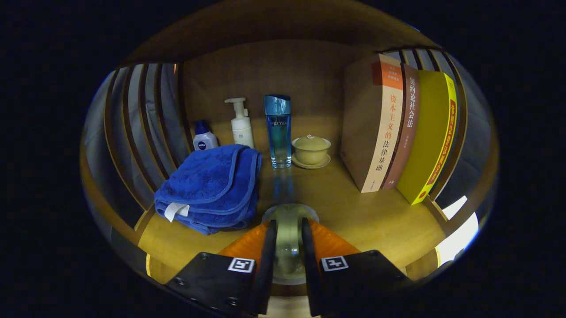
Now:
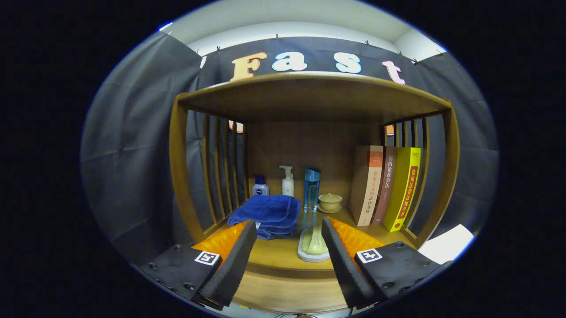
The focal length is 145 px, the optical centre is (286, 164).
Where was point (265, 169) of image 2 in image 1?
[208, 110]
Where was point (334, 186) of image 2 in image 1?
[316, 124]
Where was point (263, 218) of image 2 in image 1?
[191, 196]
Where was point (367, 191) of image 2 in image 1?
[382, 130]
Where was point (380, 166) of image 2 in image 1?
[400, 88]
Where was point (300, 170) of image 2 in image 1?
[258, 103]
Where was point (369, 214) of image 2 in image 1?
[382, 173]
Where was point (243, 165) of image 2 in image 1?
[177, 112]
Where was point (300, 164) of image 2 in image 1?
[258, 94]
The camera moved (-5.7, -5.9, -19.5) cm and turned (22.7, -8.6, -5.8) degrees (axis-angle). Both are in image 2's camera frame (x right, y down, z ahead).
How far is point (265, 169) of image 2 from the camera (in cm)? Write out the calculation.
Same point in image 1: (208, 110)
Lens distortion: too large to triangulate
Depth by eye ≈ 57.2 cm
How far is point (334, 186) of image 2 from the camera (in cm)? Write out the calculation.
Same point in image 1: (316, 124)
Lens distortion: too large to triangulate
Depth by eye ≈ 54.0 cm
